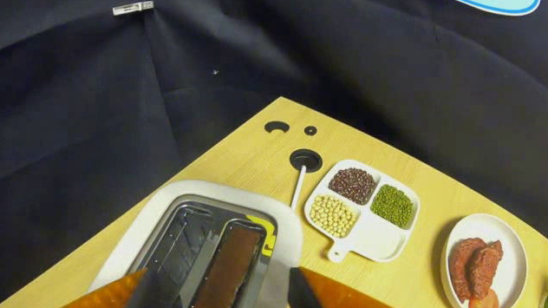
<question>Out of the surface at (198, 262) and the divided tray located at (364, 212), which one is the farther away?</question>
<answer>the divided tray located at (364, 212)</answer>
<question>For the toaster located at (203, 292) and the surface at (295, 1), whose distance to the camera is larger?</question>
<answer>the surface at (295, 1)</answer>
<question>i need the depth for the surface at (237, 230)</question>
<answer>7.1 inches</answer>
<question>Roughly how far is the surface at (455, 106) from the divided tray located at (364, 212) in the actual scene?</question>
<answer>11.0 inches</answer>
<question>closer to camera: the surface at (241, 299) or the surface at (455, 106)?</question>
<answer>the surface at (241, 299)</answer>
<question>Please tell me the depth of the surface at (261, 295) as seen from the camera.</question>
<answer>5.7 inches</answer>
